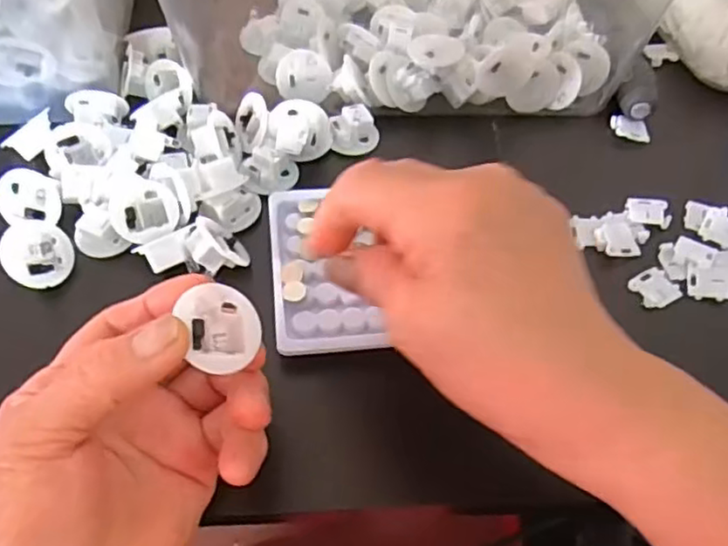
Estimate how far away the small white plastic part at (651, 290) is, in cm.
34.0
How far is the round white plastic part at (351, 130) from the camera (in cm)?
39.1
